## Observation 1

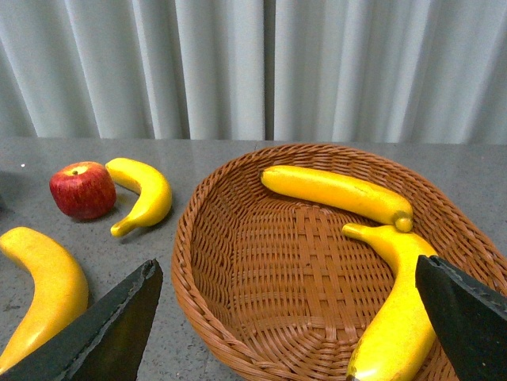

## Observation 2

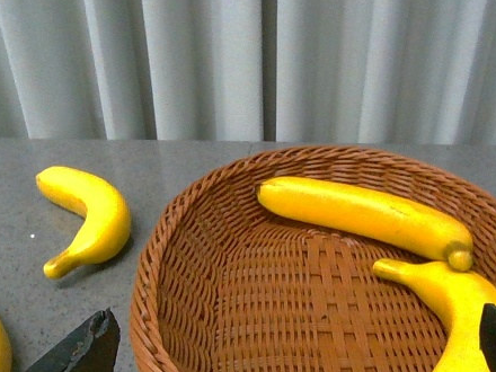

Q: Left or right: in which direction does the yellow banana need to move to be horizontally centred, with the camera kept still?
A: Left.
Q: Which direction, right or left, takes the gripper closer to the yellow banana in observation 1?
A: Left.
